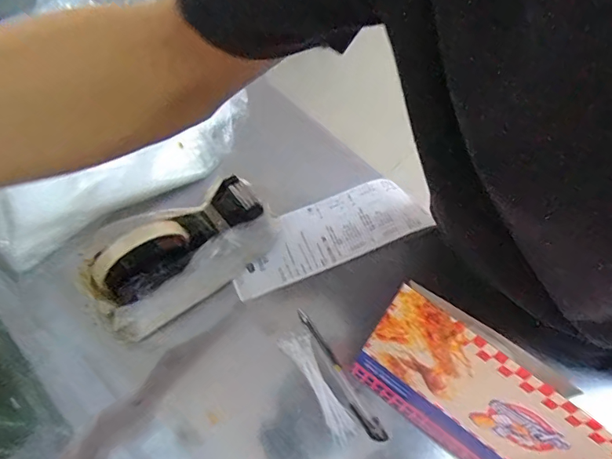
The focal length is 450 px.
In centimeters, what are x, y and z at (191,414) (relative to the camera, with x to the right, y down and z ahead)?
(-18.6, 30.2, 74.0)

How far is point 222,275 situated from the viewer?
1.490 ft

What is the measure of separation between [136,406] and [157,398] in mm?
30

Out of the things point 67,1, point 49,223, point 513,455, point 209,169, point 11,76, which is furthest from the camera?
point 67,1

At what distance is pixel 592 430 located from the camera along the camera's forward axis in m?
0.28

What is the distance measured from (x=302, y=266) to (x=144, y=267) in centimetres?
16.3

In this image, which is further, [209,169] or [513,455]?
[209,169]

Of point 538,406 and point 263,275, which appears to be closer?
point 538,406

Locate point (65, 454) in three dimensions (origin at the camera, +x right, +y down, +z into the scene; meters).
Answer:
(-0.333, 0.313, 0.638)

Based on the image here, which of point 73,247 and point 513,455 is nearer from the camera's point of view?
point 513,455

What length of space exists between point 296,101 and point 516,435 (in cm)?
41.3

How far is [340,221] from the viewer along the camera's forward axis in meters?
0.51

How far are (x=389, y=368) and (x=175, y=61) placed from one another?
0.29 m

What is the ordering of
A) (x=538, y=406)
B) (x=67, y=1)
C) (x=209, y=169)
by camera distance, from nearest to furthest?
(x=538, y=406) < (x=209, y=169) < (x=67, y=1)

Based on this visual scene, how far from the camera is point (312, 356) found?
43.7 cm

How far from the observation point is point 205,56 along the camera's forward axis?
0.960 ft

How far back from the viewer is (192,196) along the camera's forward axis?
1.729ft

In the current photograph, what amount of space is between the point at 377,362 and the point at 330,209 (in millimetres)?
186

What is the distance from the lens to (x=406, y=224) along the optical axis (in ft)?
1.62

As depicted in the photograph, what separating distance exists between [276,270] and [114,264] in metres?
0.16

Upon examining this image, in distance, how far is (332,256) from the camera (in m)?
0.49

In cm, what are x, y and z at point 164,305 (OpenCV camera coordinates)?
(-12.8, 6.9, 41.6)

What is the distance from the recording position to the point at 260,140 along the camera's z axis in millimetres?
543
